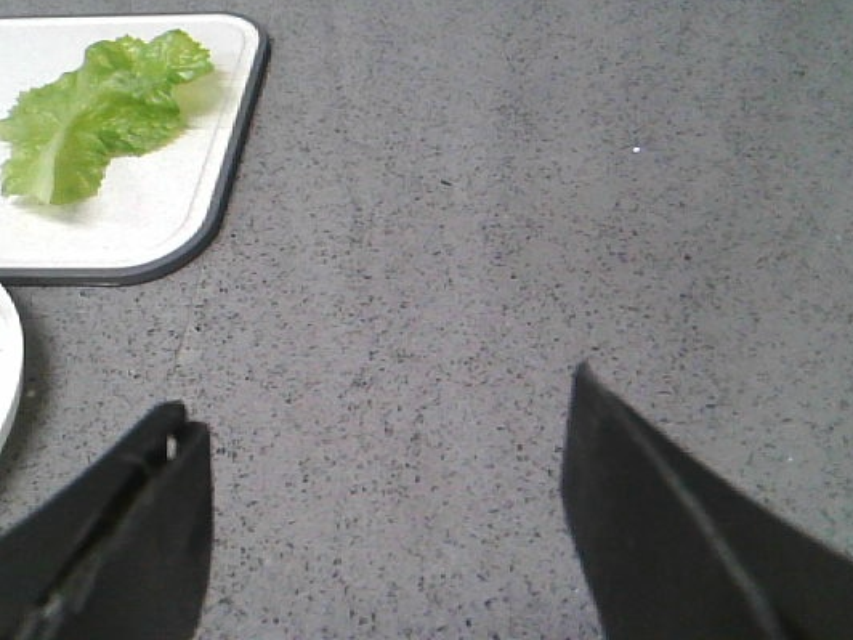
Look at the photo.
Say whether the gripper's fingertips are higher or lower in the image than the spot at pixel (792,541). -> higher
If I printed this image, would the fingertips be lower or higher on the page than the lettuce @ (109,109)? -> lower
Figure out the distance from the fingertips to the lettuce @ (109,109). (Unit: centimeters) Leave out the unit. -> 38.5
